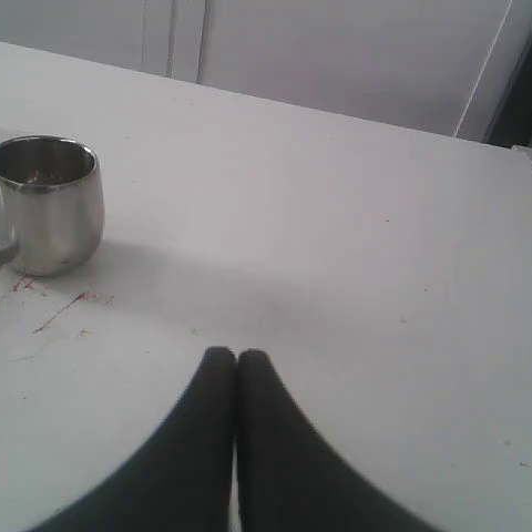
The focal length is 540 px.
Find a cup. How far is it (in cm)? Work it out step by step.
Pixel: (43, 205)
Edge pixels: (44, 135), (44, 276)
Size in the image = 276 - 135 = 141 px
True size ~ 9.8 cm
Depth = focal length * true size / size in the image = 540 * 9.8 / 141 = 37.5 cm
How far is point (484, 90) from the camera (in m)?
1.030
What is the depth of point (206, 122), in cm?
65.5
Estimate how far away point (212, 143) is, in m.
0.609
